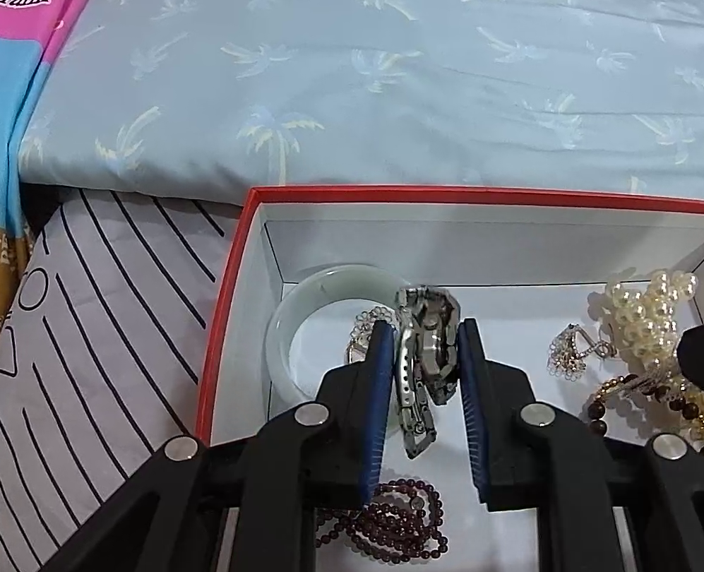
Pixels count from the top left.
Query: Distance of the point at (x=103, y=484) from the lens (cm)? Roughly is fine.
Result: About 15 cm from the camera.
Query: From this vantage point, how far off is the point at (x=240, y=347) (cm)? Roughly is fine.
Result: Maybe 15 cm.
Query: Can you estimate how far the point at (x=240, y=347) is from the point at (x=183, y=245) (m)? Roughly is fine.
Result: That's roughly 0.09 m.
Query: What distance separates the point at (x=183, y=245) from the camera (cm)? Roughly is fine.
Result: Its depth is about 21 cm.
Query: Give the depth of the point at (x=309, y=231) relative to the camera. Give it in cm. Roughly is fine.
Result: It's 17 cm away.
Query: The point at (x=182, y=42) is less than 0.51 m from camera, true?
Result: Yes
